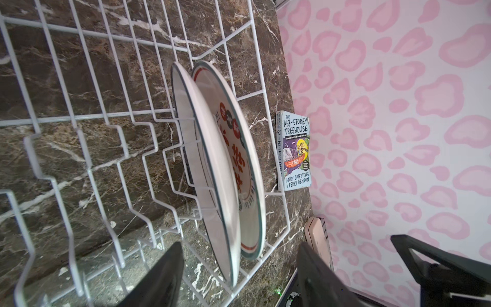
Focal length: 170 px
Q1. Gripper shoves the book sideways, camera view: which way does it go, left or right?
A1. Right.

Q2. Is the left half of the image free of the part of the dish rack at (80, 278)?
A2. No.

